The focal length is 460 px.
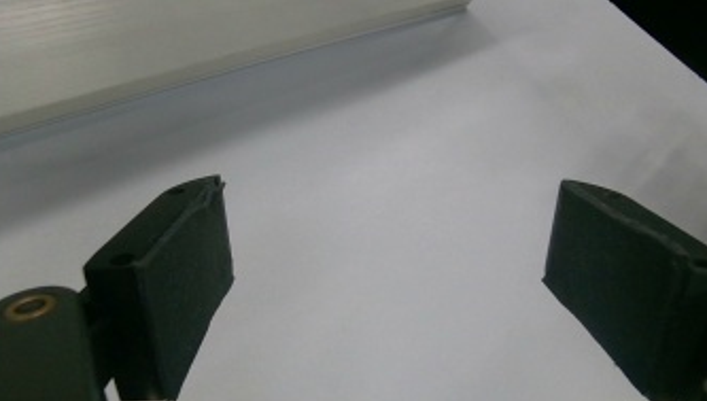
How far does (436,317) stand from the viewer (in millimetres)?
225

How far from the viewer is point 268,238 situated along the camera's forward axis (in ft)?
0.715

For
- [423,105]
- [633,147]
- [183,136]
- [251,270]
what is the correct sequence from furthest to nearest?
[633,147] > [423,105] > [183,136] > [251,270]

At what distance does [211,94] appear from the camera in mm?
253

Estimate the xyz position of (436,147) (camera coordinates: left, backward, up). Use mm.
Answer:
(-52, -292, 33)

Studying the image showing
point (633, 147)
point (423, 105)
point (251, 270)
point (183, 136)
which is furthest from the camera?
point (633, 147)

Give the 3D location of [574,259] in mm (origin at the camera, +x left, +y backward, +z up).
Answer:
(-47, -97, -13)

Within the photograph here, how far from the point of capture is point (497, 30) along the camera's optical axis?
401 millimetres

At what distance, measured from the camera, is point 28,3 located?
0.745ft

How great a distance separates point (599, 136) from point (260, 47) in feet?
0.894

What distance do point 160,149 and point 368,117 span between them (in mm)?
122

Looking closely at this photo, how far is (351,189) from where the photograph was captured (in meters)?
0.251

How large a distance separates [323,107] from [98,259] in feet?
0.711

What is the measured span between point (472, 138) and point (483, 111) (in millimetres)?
33

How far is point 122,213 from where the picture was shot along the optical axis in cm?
20.1

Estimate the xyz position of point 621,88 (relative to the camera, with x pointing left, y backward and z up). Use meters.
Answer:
(-0.248, -0.426, 0.104)

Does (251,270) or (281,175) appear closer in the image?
(251,270)

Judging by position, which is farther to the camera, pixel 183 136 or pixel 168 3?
pixel 168 3

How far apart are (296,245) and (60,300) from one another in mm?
153

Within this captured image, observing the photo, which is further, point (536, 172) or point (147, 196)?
point (536, 172)

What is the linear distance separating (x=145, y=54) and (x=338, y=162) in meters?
0.112

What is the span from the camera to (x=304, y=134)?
261mm

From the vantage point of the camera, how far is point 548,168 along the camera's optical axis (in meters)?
0.322
